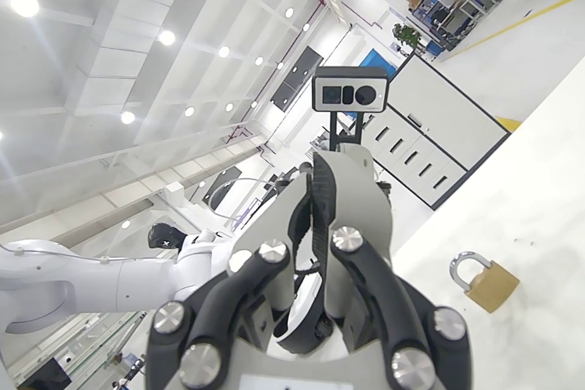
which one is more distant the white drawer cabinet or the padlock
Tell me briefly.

the white drawer cabinet

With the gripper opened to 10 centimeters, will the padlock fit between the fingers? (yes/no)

Yes

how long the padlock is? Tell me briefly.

About 6.5 centimeters, I think.

